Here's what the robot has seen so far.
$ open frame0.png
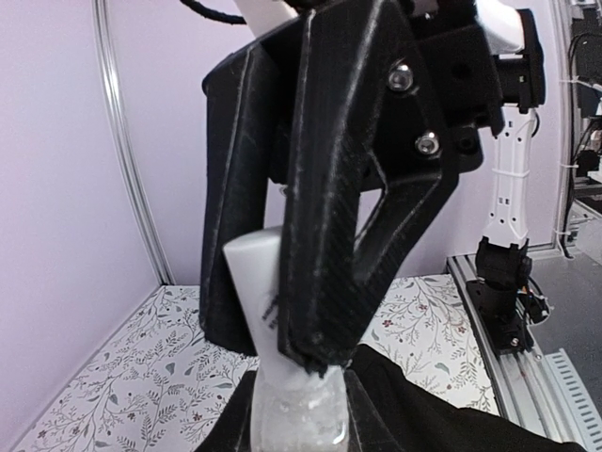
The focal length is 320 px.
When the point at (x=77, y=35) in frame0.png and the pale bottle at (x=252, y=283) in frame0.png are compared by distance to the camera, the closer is the pale bottle at (x=252, y=283) in frame0.png.
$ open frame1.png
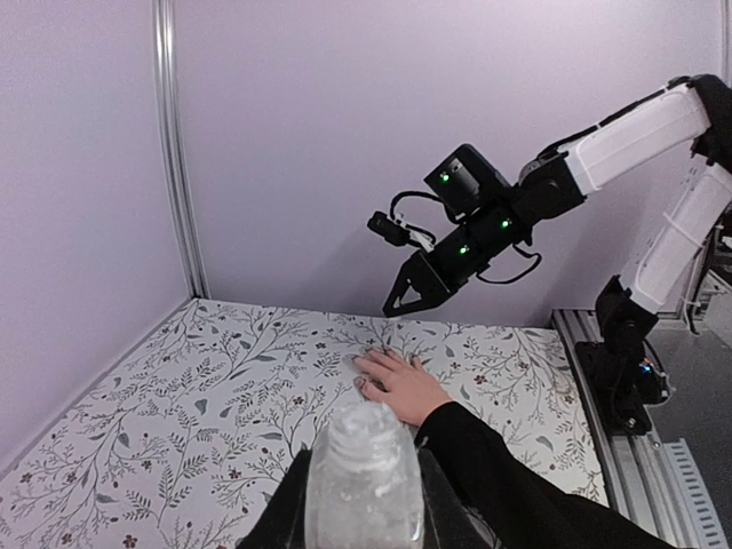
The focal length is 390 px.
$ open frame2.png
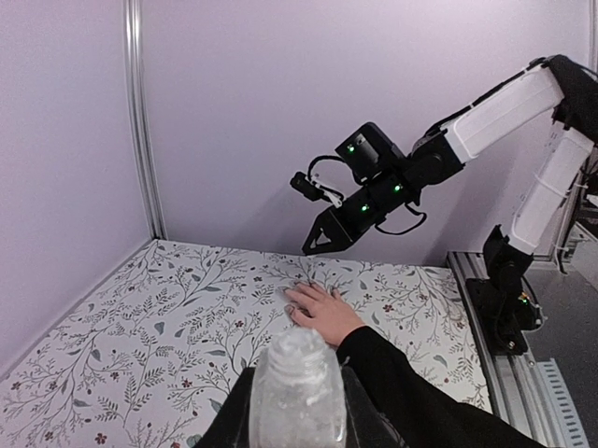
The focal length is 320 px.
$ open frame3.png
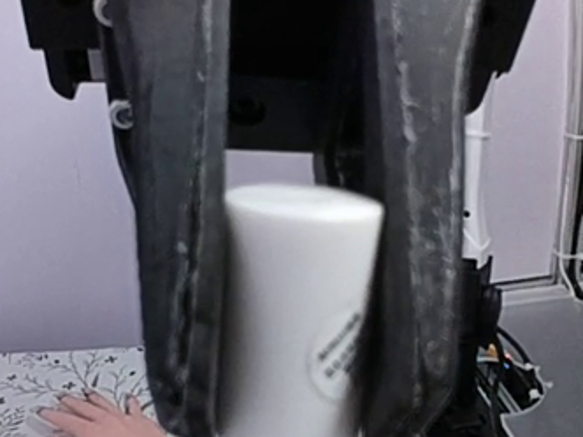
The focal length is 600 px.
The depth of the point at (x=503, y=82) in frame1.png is 54.6 cm.
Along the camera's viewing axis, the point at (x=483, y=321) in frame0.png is 45.1 cm out.
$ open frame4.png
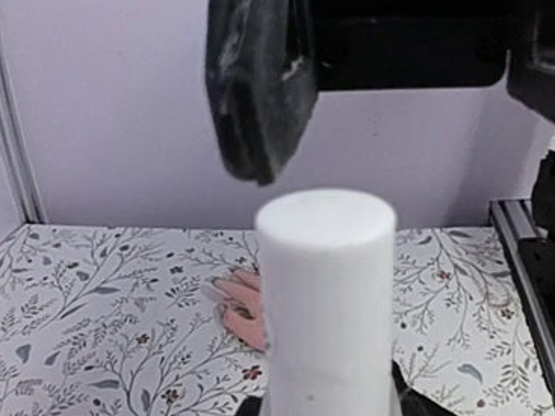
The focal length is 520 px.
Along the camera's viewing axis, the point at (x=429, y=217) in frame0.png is 8.0 cm out.
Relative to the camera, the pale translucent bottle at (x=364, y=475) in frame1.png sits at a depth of 6.7 cm.
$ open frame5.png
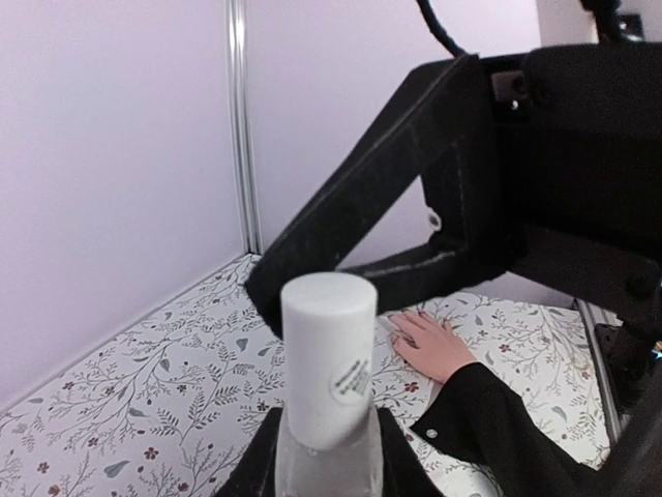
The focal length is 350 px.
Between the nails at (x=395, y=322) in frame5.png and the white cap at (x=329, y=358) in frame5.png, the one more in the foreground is the white cap.
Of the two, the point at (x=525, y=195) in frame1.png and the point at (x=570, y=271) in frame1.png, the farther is the point at (x=570, y=271) in frame1.png.
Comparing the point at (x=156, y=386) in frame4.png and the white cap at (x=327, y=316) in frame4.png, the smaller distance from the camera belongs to the white cap at (x=327, y=316) in frame4.png.
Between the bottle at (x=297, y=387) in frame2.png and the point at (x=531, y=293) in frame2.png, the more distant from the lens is the point at (x=531, y=293) in frame2.png.
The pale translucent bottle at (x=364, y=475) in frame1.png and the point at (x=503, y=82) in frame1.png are 62.7 cm apart.
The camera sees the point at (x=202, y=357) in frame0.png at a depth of 51.1 cm.
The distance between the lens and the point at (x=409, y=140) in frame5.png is 7.5 cm.
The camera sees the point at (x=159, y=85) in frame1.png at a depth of 62.8 cm.
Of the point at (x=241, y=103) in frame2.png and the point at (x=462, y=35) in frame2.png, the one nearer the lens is the point at (x=462, y=35) in frame2.png.
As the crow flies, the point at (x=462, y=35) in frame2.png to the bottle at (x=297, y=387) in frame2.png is 66.8 cm.
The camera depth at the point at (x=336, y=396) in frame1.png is 49.7 cm.
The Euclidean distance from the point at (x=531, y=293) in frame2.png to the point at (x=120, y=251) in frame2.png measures 89.0 cm.
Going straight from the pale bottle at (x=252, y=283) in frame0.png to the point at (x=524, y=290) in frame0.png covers 61.0 cm.
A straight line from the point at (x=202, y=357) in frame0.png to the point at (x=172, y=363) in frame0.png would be 5.8 cm long.
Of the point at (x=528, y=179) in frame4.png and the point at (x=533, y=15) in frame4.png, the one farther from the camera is the point at (x=528, y=179) in frame4.png.
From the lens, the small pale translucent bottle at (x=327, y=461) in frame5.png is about 6.1 cm away.
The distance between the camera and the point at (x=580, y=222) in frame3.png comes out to 71.5 cm.
